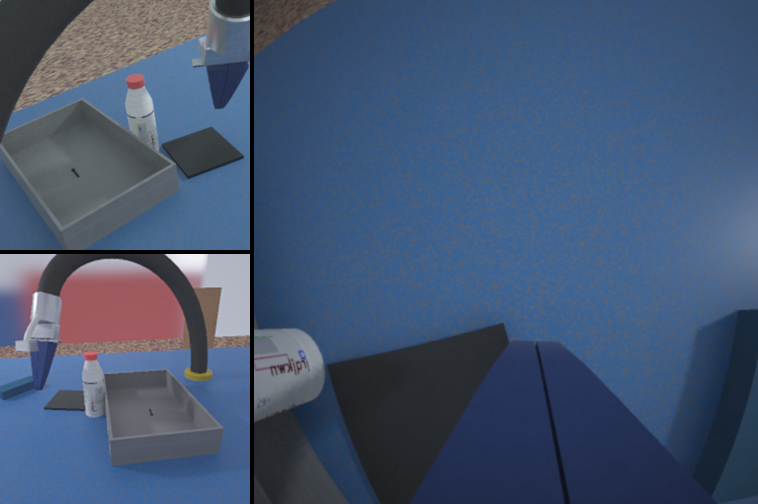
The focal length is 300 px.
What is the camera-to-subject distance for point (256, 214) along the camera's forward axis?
17.0cm

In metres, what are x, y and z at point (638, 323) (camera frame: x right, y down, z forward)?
(0.070, 0.039, 0.146)

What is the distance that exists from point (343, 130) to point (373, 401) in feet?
0.574

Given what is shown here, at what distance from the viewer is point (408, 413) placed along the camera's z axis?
137mm

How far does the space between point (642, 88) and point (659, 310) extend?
0.149 m

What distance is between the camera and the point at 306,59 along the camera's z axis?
7.81 inches

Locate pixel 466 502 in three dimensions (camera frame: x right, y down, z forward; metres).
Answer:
(-0.006, 0.035, 0.032)

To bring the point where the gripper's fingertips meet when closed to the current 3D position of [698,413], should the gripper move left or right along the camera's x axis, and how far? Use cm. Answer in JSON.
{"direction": "right", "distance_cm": 10.4}

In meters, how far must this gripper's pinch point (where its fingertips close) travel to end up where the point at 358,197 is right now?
0.138

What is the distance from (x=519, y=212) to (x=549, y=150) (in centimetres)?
4.2

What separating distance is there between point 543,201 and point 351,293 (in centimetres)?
12.1

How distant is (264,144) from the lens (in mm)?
182

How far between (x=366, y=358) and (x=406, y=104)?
16.0 cm

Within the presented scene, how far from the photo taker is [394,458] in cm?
13.2

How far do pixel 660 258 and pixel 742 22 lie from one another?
327mm

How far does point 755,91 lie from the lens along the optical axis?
0.173 m

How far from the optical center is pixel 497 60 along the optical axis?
0.182m

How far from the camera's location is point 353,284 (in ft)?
0.516

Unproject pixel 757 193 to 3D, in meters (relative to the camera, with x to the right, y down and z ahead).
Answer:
(0.177, -0.041, 0.156)

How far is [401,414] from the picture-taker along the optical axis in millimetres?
137

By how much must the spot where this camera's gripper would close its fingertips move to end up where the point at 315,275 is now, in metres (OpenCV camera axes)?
(-0.127, -0.019, 0.061)
